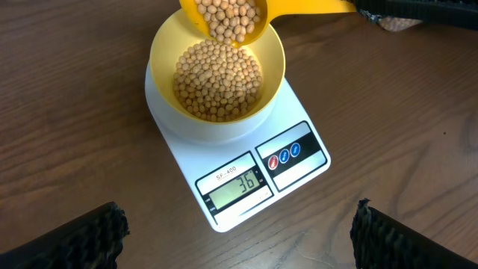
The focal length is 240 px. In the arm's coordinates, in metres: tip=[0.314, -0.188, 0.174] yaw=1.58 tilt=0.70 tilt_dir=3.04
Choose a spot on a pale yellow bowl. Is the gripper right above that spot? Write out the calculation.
Pale yellow bowl: pixel (217, 78)
Where the gripper would land: (224, 204)
Gap right in the image ≈ -0.012 m
Gap up in the image ≈ 0.124 m
Image right, in the arm's axes = (cos(yaw), sin(yaw)) = (cos(1.58), sin(1.58)) = (-0.009, 1.000)
Image up, in the arm's axes = (-sin(yaw), cos(yaw)) = (-1.000, -0.009)
Move = gap right × image right + gap up × image up = -0.012 × (-0.009, 1.000) + 0.124 × (-1.000, -0.009) = (-0.124, -0.013) m
Target = tip + move = (0.314, -0.188) + (-0.124, -0.013) = (0.190, -0.201) m
Distance to move = √((-0.124)² + (-0.013)²) = 0.125 m
Lined up (within 0.02 m)? 0.125 ≥ 0.02, so no
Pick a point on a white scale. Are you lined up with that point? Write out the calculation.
White scale: pixel (246, 175)
Where the gripper would land: (224, 204)
Gap right in the image ≈ 0.022 m
Gap up in the image ≈ 0.029 m
Image right, in the arm's axes = (cos(yaw), sin(yaw)) = (cos(1.58), sin(1.58)) = (-0.009, 1.000)
Image up, in the arm's axes = (-sin(yaw), cos(yaw)) = (-1.000, -0.009)
Move = gap right × image right + gap up × image up = 0.022 × (-0.009, 1.000) + 0.029 × (-1.000, -0.009) = (-0.029, 0.022) m
Target = tip + move = (0.314, -0.188) + (-0.029, 0.022) = (0.285, -0.166) m
Distance to move = √((-0.029)² + 0.022²) = 0.036 m
Lined up (within 0.02 m)? 0.036 ≥ 0.02, so no
